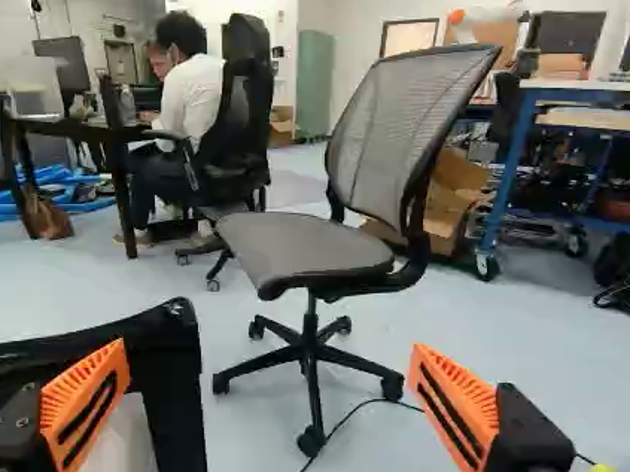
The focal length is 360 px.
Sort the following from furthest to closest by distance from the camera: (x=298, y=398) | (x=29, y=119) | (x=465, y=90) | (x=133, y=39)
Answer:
1. (x=133, y=39)
2. (x=29, y=119)
3. (x=298, y=398)
4. (x=465, y=90)

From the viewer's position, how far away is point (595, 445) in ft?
3.61

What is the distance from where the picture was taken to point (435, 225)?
7.710 ft

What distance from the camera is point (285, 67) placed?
20.017 ft

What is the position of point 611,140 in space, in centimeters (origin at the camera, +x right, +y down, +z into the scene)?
(141.2, -44.6, 193.9)

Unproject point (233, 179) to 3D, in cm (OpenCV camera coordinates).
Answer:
(-42.6, -28.7, 183.2)

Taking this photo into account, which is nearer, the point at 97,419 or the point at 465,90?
the point at 97,419

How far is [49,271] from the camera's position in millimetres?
1855

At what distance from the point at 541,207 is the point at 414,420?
1476mm

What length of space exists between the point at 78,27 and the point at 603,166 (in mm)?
8665

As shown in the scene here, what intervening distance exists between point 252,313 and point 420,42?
19.562ft

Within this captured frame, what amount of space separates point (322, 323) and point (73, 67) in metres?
6.83

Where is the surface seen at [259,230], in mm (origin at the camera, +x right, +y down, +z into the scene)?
(-174, -16, 1100)

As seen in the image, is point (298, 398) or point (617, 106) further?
point (617, 106)

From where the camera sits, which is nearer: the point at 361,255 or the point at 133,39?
the point at 361,255

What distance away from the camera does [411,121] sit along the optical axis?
3.305ft

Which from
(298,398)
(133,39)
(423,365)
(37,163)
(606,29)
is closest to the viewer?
(423,365)

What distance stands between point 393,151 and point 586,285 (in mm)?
1751

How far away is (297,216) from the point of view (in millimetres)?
1271

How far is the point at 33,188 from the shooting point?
7.696ft

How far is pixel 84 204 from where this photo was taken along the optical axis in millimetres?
2851

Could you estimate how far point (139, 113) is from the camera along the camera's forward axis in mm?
2021

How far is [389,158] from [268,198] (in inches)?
100.81
